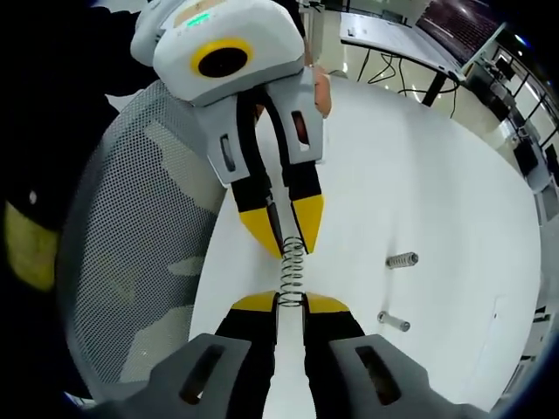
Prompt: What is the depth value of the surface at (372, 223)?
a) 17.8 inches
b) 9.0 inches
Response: b) 9.0 inches

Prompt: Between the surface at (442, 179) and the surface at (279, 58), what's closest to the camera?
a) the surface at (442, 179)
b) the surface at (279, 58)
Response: b) the surface at (279, 58)

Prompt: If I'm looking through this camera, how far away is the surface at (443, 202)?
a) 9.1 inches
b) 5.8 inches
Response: a) 9.1 inches

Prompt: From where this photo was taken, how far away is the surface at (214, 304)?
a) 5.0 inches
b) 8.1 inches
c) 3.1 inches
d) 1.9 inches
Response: b) 8.1 inches

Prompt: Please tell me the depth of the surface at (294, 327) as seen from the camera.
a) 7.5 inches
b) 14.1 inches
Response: a) 7.5 inches

